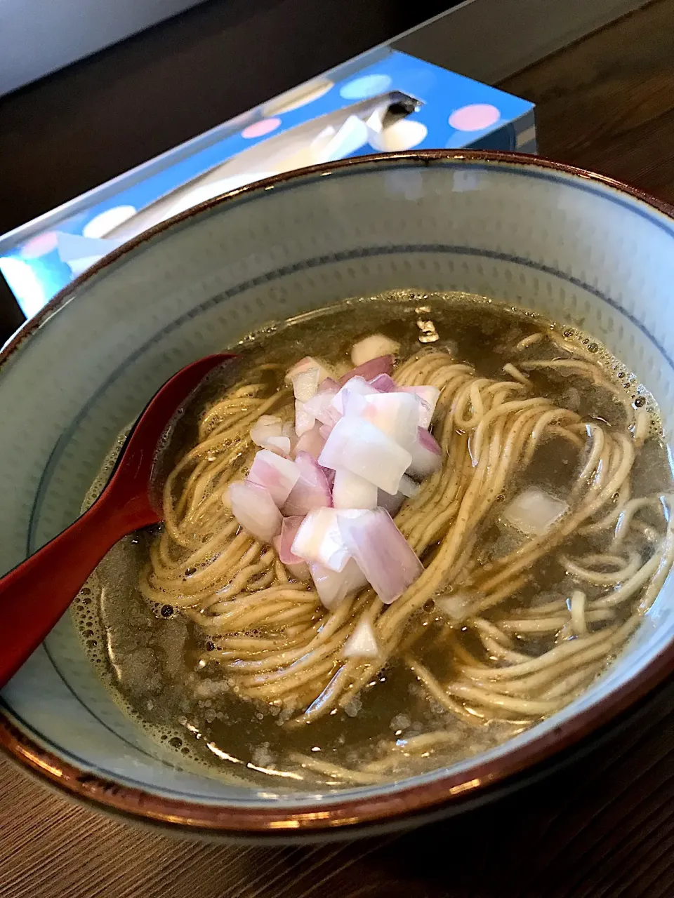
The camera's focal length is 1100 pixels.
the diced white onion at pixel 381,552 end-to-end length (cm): 2.0
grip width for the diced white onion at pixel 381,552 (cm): 1.2
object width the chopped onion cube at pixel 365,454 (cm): 1.2
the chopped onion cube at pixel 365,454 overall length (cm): 1.9
